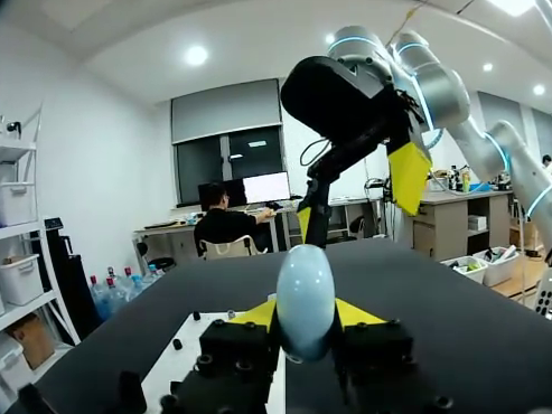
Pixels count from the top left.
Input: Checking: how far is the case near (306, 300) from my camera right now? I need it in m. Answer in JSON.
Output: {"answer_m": 0.087}
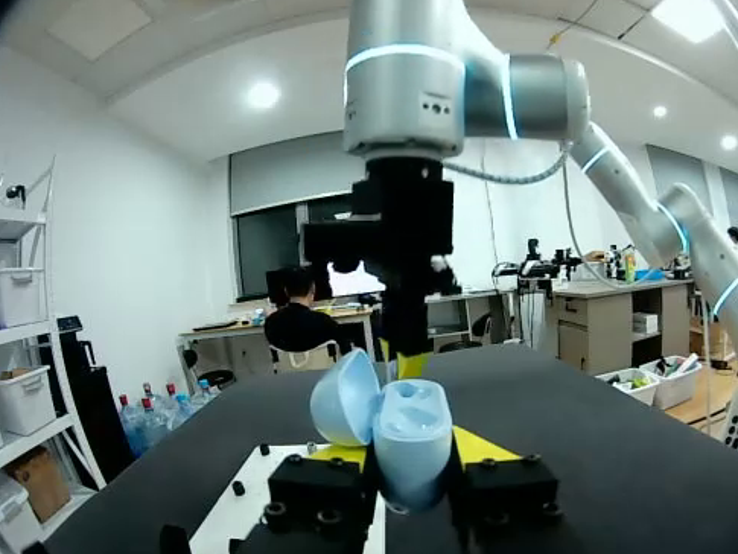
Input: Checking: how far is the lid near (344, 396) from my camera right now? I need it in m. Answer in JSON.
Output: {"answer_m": 0.097}
